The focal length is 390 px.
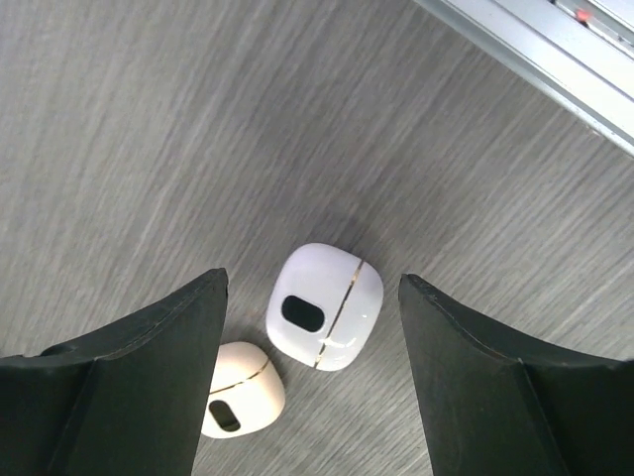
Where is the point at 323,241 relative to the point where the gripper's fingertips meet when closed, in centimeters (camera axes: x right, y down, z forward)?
(0.5, -1.6, 2.4)

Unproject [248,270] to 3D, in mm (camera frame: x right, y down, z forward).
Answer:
(-34, 16, 186)

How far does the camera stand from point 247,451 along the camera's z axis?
0.703 feet

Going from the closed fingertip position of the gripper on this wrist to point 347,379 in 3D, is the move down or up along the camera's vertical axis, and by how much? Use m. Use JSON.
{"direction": "down", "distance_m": 0.051}

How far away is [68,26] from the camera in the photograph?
6.99 inches

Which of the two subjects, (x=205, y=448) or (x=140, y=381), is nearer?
(x=140, y=381)

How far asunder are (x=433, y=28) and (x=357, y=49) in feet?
0.095

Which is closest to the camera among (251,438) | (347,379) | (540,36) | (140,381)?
(140,381)

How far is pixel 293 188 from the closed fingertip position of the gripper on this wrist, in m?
0.045

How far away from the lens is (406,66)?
14.8cm

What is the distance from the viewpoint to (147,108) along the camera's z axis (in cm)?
17.8

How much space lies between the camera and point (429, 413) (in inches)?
4.33

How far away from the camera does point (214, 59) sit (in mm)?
165

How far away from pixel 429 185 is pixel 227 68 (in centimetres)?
9.8

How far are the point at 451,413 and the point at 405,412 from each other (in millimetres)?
101

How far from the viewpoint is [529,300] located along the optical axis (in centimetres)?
15.8

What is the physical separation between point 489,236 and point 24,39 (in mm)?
232

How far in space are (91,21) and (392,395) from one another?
0.222 m

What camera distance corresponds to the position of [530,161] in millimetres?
145

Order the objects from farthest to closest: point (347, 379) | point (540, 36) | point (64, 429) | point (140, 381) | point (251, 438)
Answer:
point (251, 438) → point (347, 379) → point (540, 36) → point (140, 381) → point (64, 429)

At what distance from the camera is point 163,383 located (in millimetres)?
90

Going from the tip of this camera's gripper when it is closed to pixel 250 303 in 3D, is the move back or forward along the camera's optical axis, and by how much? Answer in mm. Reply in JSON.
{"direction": "forward", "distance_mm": 41}

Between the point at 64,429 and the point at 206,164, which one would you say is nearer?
the point at 64,429

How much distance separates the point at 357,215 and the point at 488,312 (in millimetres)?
69

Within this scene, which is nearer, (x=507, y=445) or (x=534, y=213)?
(x=507, y=445)

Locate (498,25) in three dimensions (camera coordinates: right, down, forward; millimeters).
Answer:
(68, -80, 146)

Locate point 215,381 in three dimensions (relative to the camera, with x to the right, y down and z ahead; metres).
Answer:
(-0.047, 0.066, 0.178)
